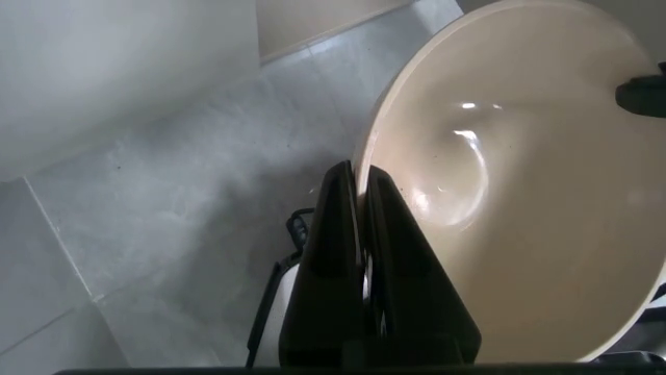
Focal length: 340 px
Let me know the depth of the floor seen at (156, 208). Report lengths in cm.
61.1 centimetres from the camera.
farther from camera: the spot at (67, 329) or the spot at (138, 236)?
Looks like the spot at (138, 236).
How far does the spot at (178, 72) lie from the point of view of this shot in cm?
39.9 centimetres or so.
Quick one: depth of the spot at (188, 253) in cm?
Roughly 62.7 centimetres.
